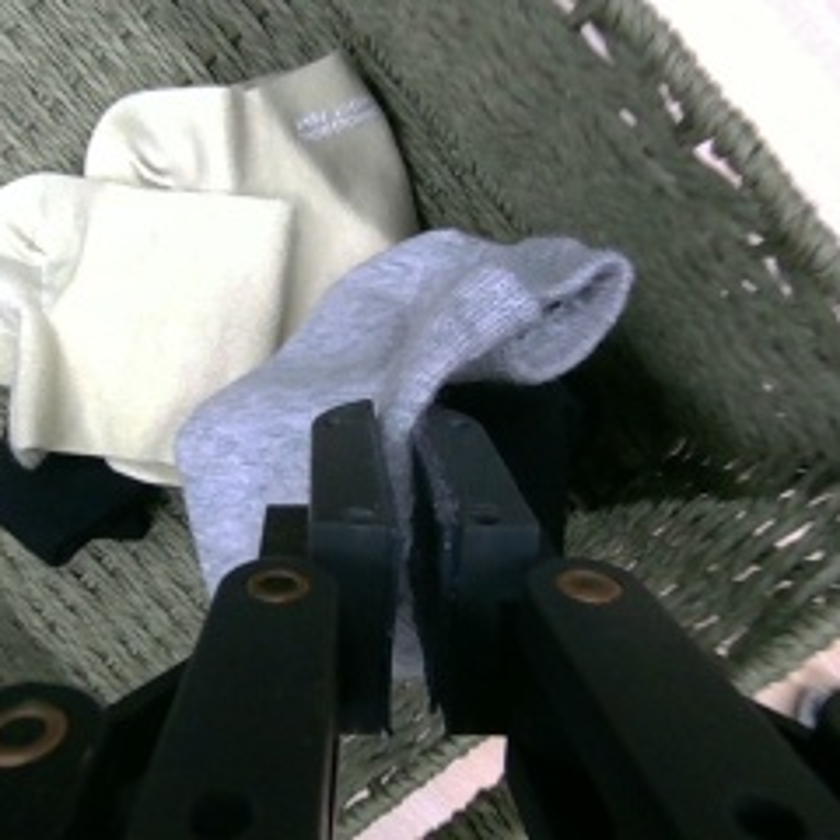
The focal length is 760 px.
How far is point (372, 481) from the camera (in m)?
0.090
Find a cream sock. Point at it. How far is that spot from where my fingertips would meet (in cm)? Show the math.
Where the fingertips would meet: pixel (384, 463), depth ≈ 11.2 cm
Cream sock: pixel (117, 278), depth ≈ 21.6 cm
Forward = object depth - fingertip depth = 21.6 - 11.2 = 10.4 cm
Right of the fingertips ≈ -6.8 cm
Down from the fingertips ≈ -4.7 cm
Total distance = √(forward² + right² + down²) = √(10.4² + (-6.8)² + (-4.7)²) = 13.3 cm
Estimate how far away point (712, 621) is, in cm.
15.3
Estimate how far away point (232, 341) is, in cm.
21.1
